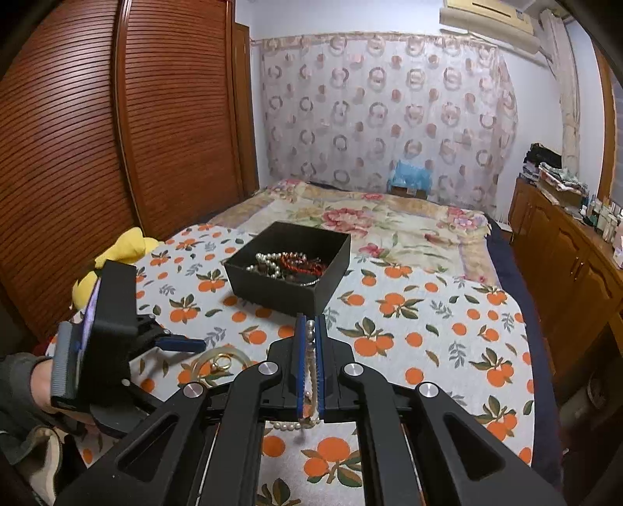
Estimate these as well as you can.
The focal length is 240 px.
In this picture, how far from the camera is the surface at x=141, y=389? Judging by eye, the surface at x=141, y=389 is 13.9 centimetres from the camera.
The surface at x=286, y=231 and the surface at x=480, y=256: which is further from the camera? Of the surface at x=286, y=231 and the surface at x=480, y=256, the camera is farther from the surface at x=480, y=256.
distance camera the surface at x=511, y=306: The distance between the camera and the surface at x=511, y=306 comes out to 26.3 centimetres.
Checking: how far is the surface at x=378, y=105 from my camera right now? In this image, the depth of the surface at x=378, y=105 is roughly 162.3 centimetres.
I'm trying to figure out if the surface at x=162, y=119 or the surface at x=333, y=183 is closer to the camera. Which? Between the surface at x=162, y=119 and the surface at x=333, y=183, the one closer to the camera is the surface at x=162, y=119.
